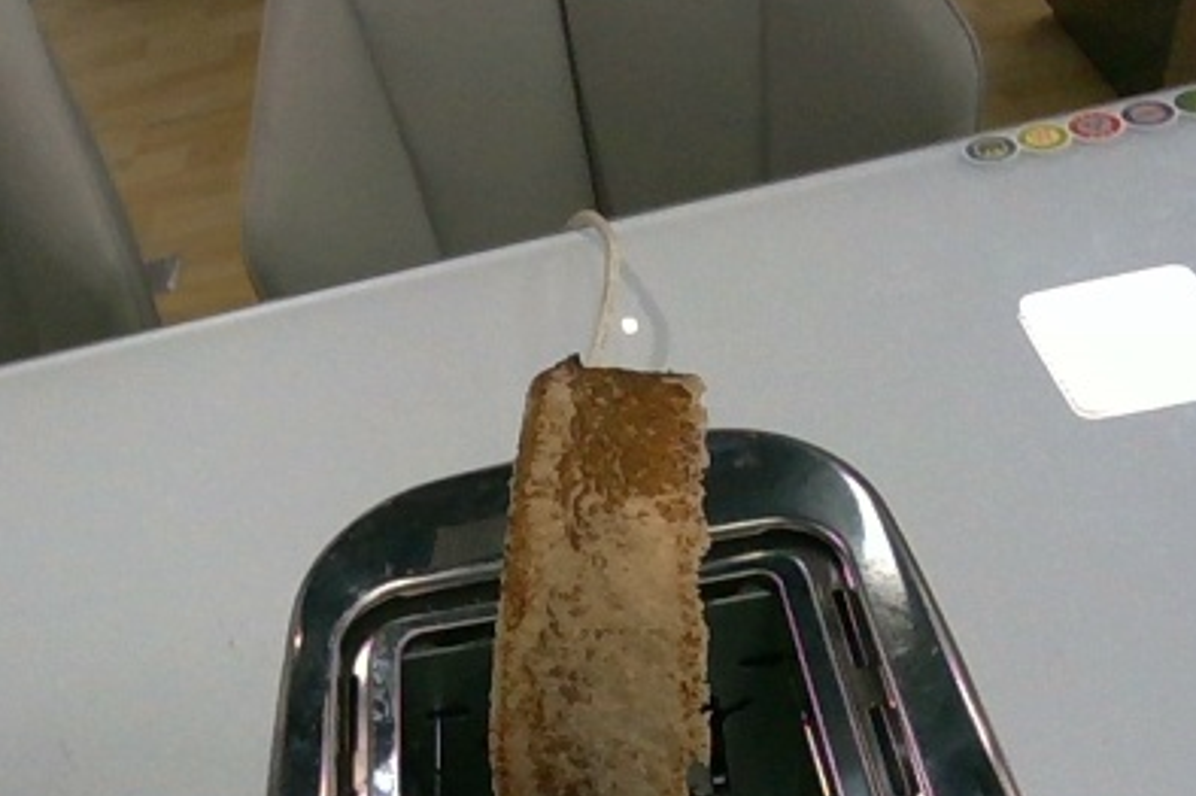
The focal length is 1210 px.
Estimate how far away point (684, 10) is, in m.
0.804
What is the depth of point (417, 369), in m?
0.656
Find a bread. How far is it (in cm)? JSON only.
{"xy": [599, 727], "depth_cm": 8.9}
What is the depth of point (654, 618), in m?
0.092
